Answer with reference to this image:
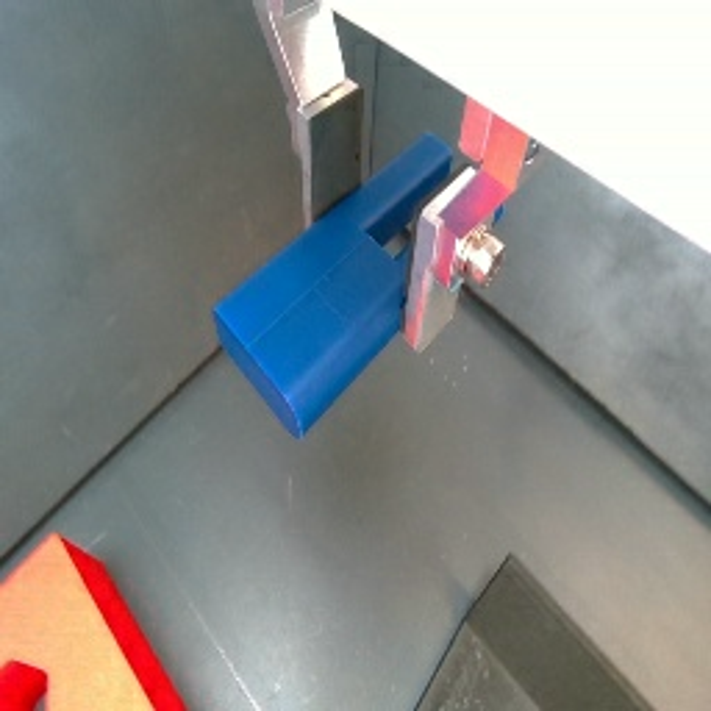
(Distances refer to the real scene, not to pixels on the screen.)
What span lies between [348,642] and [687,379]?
243mm

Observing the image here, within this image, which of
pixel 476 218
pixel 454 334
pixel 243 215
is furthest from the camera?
pixel 454 334

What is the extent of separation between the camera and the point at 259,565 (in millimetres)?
257

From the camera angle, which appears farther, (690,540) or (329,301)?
(690,540)

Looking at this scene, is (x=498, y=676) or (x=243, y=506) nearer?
(x=498, y=676)

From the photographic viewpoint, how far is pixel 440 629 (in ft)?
0.809

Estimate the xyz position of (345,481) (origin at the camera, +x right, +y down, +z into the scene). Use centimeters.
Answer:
(-0.1, 5.9, 27.9)

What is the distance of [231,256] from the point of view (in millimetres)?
303

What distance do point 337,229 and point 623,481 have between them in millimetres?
249

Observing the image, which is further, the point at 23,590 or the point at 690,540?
the point at 690,540

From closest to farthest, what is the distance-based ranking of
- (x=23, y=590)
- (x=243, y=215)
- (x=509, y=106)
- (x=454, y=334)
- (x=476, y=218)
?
(x=509, y=106) → (x=476, y=218) → (x=23, y=590) → (x=243, y=215) → (x=454, y=334)

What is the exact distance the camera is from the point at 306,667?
9.32 inches

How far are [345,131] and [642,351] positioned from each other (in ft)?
0.805

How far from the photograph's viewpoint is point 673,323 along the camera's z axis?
0.901 feet

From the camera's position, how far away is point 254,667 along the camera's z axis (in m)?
0.235

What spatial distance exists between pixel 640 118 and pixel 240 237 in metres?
0.274

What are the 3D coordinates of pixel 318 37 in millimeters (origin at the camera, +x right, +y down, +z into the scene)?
(-9, -72, 130)

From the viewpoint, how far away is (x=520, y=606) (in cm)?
22.6

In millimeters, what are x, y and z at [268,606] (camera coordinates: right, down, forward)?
(-45, 107, 248)

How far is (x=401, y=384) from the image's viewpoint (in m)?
0.308

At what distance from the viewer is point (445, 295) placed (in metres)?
0.134

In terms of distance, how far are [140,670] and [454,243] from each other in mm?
200

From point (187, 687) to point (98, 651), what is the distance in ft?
0.188
